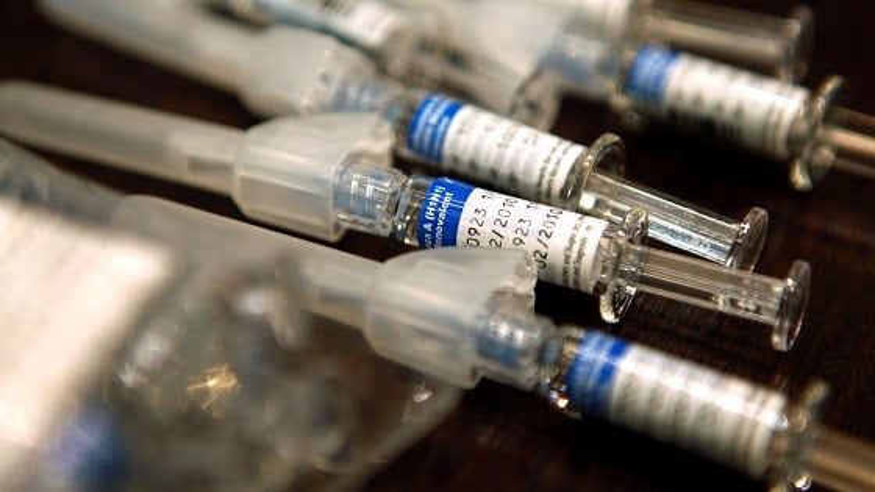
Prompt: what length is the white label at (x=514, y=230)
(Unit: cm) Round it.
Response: 3

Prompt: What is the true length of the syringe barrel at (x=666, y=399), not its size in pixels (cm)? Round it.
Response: 3

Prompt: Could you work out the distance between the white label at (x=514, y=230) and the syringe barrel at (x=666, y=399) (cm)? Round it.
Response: 4

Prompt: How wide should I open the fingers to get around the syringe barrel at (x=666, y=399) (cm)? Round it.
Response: 1

